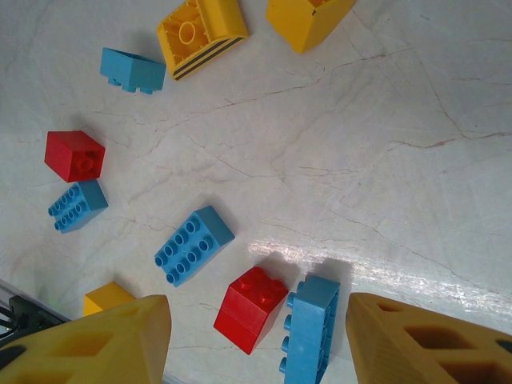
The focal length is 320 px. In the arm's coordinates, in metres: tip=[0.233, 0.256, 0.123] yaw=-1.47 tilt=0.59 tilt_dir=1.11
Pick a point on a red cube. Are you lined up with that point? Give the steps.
Red cube: at (74, 154)
Going straight down, the gripper lands at: (348, 225)
Gap right in the image ≈ -0.223 m
Gap up in the image ≈ 0.043 m
Image right, in the arm's axes = (cos(yaw), sin(yaw)) = (cos(-1.47), sin(-1.47)) = (0.101, -0.995)
Image up, in the arm's axes = (-sin(yaw), cos(yaw)) = (0.995, 0.101)
Move = gap right × image right + gap up × image up = -0.223 × (0.101, -0.995) + 0.043 × (0.995, 0.101) = (0.020, 0.226) m
New position = tip + move = (0.233, 0.256) + (0.020, 0.226) = (0.253, 0.482) m
Distance to move = √(0.020² + 0.226²) = 0.227 m
Lined up (within 0.02 m)? 0.227 ≥ 0.02, so no
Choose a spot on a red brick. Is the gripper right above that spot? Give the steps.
Red brick: at (250, 308)
Going straight down, the gripper lands at: (348, 225)
Gap right in the image ≈ -0.052 m
Gap up in the image ≈ -0.053 m
Image right, in the arm's axes = (cos(yaw), sin(yaw)) = (cos(-1.47), sin(-1.47)) = (0.101, -0.995)
Image up, in the arm's axes = (-sin(yaw), cos(yaw)) = (0.995, 0.101)
Move = gap right × image right + gap up × image up = -0.052 × (0.101, -0.995) + (-0.053) × (0.995, 0.101) = (-0.058, 0.046) m
New position = tip + move = (0.233, 0.256) + (-0.058, 0.046) = (0.175, 0.302) m
Distance to move = √((-0.058)² + 0.046²) = 0.074 m
Lined up (within 0.02 m)? 0.074 ≥ 0.02, so no
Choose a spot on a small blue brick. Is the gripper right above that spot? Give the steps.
Small blue brick: at (76, 206)
Going straight down, the gripper lands at: (348, 225)
Gap right in the image ≈ -0.243 m
Gap up in the image ≈ -0.006 m, after correcting for the viewing angle (in raw pixels, the point is above the landing spot)
Image right, in the arm's axes = (cos(yaw), sin(yaw)) = (cos(-1.47), sin(-1.47)) = (0.101, -0.995)
Image up, in the arm's axes = (-sin(yaw), cos(yaw)) = (0.995, 0.101)
Move = gap right × image right + gap up × image up = -0.243 × (0.101, -0.995) + (-0.006) × (0.995, 0.101) = (-0.031, 0.241) m
New position = tip + move = (0.233, 0.256) + (-0.031, 0.241) = (0.202, 0.497) m
Distance to move = √((-0.031)² + 0.241²) = 0.243 m
Lined up (within 0.02 m)? 0.243 ≥ 0.02, so no
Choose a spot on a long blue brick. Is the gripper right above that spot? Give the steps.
Long blue brick: at (192, 244)
Going straight down, the gripper lands at: (348, 225)
Gap right in the image ≈ -0.107 m
Gap up in the image ≈ -0.023 m
Image right, in the arm's axes = (cos(yaw), sin(yaw)) = (cos(-1.47), sin(-1.47)) = (0.101, -0.995)
Image up, in the arm's axes = (-sin(yaw), cos(yaw)) = (0.995, 0.101)
Move = gap right × image right + gap up × image up = -0.107 × (0.101, -0.995) + (-0.023) × (0.995, 0.101) = (-0.034, 0.104) m
New position = tip + move = (0.233, 0.256) + (-0.034, 0.104) = (0.199, 0.360) m
Distance to move = √((-0.034)² + 0.104²) = 0.109 m
Lined up (within 0.02 m)? 0.109 ≥ 0.02, so no
